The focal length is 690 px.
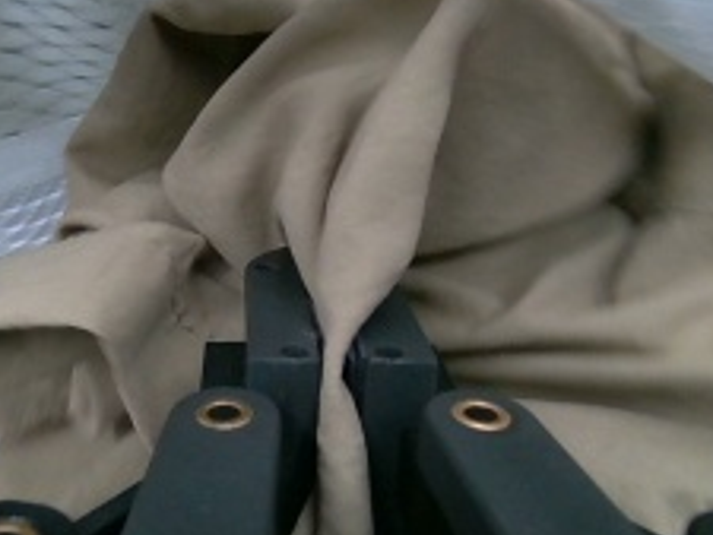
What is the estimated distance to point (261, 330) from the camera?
0.087 meters

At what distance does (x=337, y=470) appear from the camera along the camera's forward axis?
78 millimetres

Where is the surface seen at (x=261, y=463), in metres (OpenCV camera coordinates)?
(-0.009, 0.018, 0.063)

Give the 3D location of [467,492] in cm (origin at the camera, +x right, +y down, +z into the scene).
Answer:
(1.0, 2.0, 6.3)

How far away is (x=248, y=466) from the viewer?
62 millimetres

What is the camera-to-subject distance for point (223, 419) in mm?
71

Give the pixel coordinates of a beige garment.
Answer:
[470, 109]

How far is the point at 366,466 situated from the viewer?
81 millimetres

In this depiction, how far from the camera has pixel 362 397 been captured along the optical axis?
0.270 ft

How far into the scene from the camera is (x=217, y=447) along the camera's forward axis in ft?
0.212

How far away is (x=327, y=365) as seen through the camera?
8.4 centimetres
